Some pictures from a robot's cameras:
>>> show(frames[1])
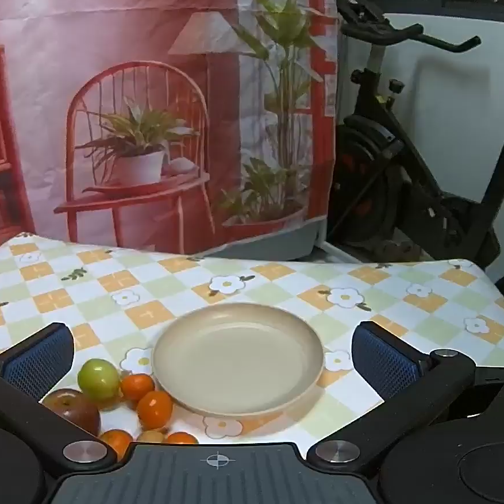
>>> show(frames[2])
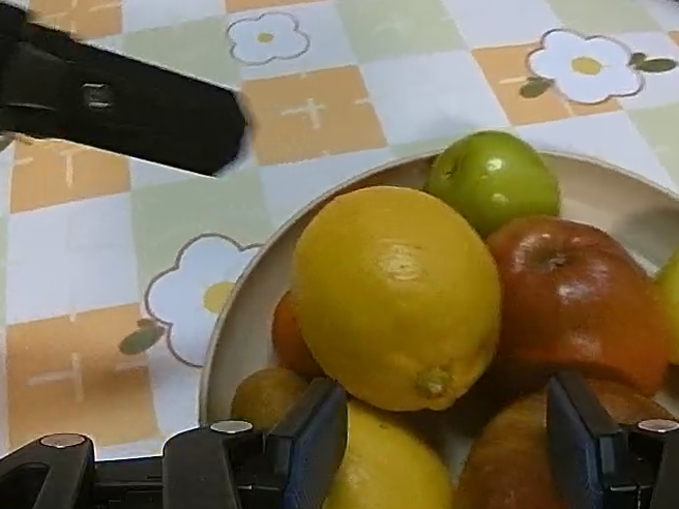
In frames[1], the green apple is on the left.
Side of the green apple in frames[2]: right.
